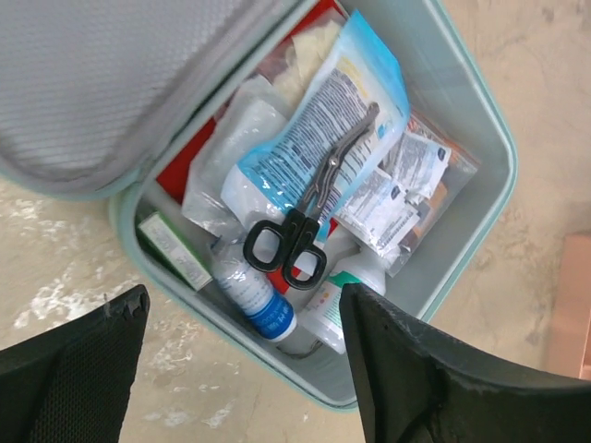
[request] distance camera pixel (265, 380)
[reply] 33.8 centimetres
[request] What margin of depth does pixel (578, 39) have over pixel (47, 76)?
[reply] 31.8 centimetres
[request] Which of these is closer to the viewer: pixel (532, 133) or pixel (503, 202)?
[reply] pixel (503, 202)
